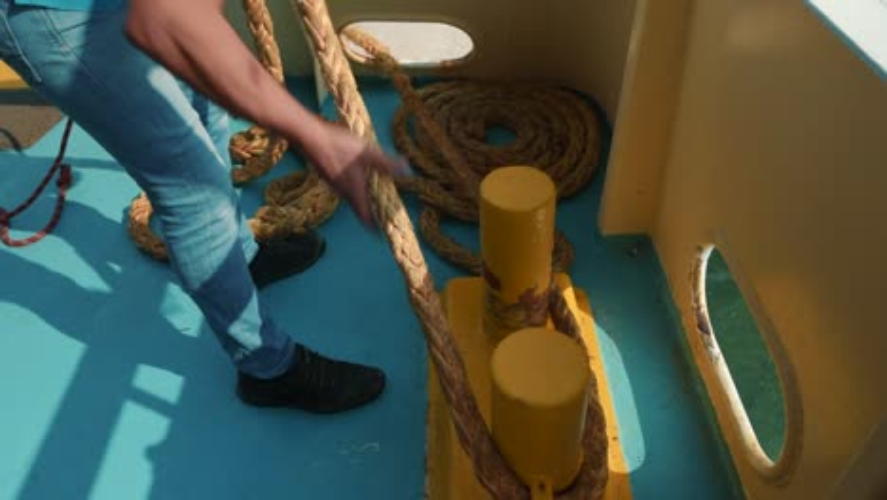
(1) So how far away from us is the black sneaker at (313,385) in this picture?
Solution: 1.83 metres
(2) In the actual world, the yellow bollard post at (516,247) is how far from the black sneaker at (313,385)?
Solution: 0.50 metres
(3) What's the straight distance from pixel (156,319) over to pixel (541,199)?
Solution: 0.94 metres
(4) what depth is the yellow bollard post at (516,247) at
Solution: 1.61 metres
(5) how far past pixel (541,199) is pixel (531,27), depth-wise
Solution: 0.97 metres
(6) Tell me the distance from the viewpoint to pixel (524,59).
Solution: 2.61 metres
